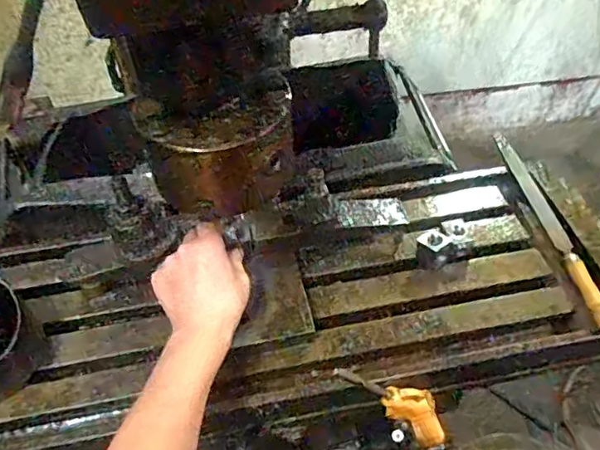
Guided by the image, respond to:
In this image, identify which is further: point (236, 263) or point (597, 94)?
point (597, 94)

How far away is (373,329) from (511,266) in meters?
0.162

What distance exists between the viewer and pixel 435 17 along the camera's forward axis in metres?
1.733

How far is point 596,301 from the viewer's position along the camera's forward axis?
52.4 cm

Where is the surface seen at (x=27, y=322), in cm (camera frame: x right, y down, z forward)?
(-26.4, 9.4, 52.6)

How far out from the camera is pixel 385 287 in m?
0.563

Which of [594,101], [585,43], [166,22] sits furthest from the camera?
[594,101]

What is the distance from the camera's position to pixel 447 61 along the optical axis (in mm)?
1859

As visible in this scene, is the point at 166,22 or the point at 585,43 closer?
the point at 166,22

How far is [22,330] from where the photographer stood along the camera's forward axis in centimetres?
52.1

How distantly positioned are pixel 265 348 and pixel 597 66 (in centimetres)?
195.2

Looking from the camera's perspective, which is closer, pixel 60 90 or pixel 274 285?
pixel 274 285

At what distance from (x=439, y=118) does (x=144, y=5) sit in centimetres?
175.7

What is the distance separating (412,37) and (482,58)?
0.948 ft

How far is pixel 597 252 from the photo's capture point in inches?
23.05

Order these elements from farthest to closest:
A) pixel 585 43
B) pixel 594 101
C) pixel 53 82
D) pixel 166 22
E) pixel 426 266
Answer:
pixel 594 101, pixel 585 43, pixel 53 82, pixel 426 266, pixel 166 22

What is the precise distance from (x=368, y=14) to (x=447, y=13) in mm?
1498

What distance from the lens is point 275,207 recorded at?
0.563 metres

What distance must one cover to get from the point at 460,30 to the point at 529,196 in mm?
1313

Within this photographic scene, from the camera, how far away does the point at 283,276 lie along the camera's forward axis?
1.794 ft

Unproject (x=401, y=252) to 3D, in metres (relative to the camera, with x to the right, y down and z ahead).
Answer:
(0.109, 0.030, 0.589)

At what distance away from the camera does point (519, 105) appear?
204.9cm

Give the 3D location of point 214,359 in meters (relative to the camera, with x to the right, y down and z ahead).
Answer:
(-0.067, 0.105, 0.426)
